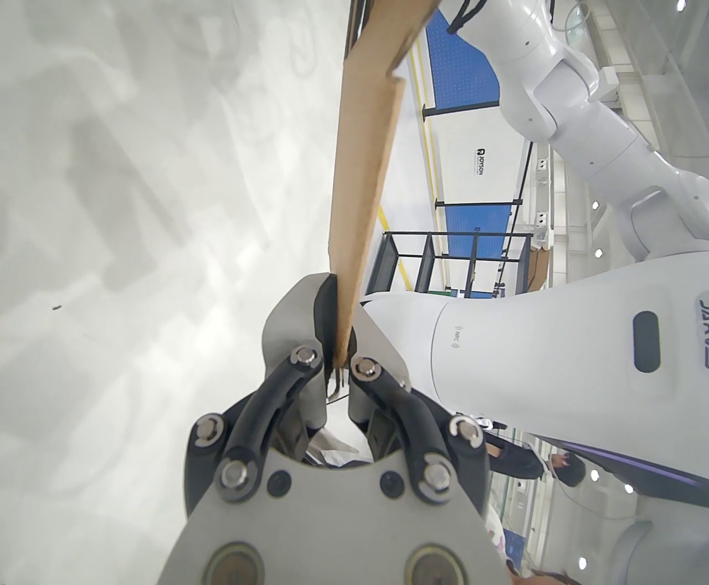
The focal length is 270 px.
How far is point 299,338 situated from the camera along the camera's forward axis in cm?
10.5

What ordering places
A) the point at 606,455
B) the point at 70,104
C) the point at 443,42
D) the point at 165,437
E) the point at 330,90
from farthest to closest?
the point at 443,42 > the point at 330,90 > the point at 606,455 > the point at 165,437 > the point at 70,104

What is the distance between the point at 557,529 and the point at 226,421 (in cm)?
588.2

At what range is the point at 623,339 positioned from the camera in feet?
0.904

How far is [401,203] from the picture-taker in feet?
8.381

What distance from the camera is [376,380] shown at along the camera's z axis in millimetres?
85

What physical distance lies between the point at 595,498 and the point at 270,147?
18.810 ft

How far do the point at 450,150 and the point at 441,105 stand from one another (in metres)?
0.539

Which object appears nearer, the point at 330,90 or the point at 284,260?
the point at 284,260

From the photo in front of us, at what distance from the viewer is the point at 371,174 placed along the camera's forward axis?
2.76 inches

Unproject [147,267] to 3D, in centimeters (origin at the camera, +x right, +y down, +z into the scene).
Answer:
(-14.0, -2.2, 18.8)

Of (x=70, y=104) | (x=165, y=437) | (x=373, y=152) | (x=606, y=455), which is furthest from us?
(x=606, y=455)

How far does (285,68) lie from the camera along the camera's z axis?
0.287 metres

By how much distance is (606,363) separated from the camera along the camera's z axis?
0.279m

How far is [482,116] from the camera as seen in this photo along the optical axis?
276.4cm

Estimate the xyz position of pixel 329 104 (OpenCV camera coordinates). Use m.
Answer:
(-0.014, -0.283, 0.381)

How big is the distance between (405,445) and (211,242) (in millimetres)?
230

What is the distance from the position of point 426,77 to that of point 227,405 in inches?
140.91

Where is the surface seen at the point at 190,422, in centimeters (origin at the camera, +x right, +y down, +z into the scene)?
(-13.4, 11.4, 23.4)

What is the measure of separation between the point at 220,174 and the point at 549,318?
0.437 metres

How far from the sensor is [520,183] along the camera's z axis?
3125 mm

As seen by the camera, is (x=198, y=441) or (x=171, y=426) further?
(x=171, y=426)

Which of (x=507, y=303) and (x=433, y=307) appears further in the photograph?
(x=433, y=307)
